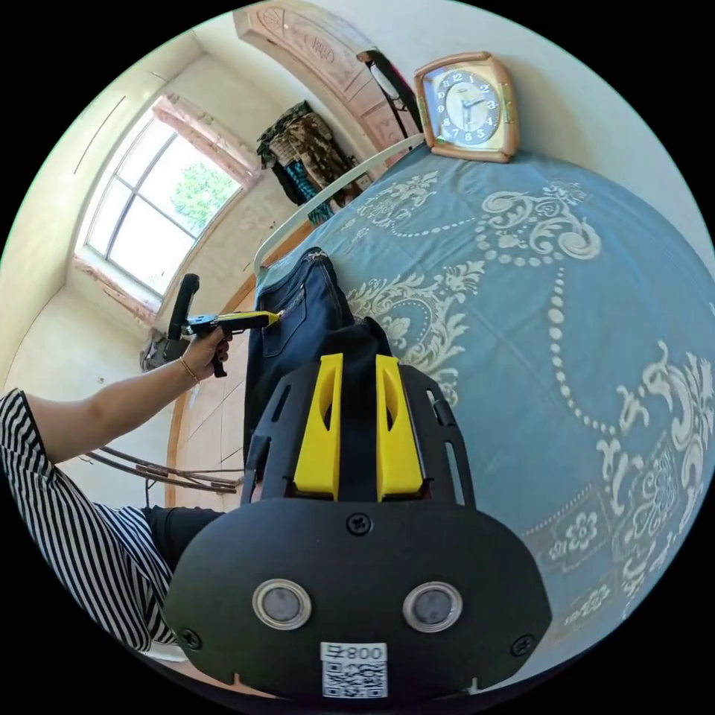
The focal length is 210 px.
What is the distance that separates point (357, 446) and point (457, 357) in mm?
141

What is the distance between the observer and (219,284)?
2.395 m

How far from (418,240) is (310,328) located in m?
0.242

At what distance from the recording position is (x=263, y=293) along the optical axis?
506 millimetres

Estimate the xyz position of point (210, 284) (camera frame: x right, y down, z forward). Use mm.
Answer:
(-2075, -1069, 2341)

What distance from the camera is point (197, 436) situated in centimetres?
177.9

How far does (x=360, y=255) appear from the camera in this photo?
0.401m

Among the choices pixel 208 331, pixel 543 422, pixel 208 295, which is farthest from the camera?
pixel 208 295

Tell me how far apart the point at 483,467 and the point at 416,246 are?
33.6cm

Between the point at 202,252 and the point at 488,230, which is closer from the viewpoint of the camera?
the point at 488,230

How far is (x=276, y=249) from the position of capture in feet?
7.322

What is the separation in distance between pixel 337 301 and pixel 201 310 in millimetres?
3252

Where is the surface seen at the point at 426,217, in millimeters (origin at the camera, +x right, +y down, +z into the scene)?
(129, -285, 344)

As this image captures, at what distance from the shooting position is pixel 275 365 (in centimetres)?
35.5

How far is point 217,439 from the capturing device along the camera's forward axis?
149.9cm

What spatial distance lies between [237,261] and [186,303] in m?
2.648

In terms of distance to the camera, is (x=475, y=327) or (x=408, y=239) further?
(x=408, y=239)

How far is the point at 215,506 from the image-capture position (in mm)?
1144

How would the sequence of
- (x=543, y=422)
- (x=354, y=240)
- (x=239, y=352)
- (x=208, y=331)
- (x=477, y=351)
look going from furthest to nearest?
(x=239, y=352) → (x=354, y=240) → (x=208, y=331) → (x=477, y=351) → (x=543, y=422)

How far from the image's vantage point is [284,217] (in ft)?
6.574

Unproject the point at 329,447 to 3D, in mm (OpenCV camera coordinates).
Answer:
(-11, 30, 70)

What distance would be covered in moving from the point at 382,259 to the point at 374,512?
15.14 inches

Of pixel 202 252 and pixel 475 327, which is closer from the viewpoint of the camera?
pixel 475 327
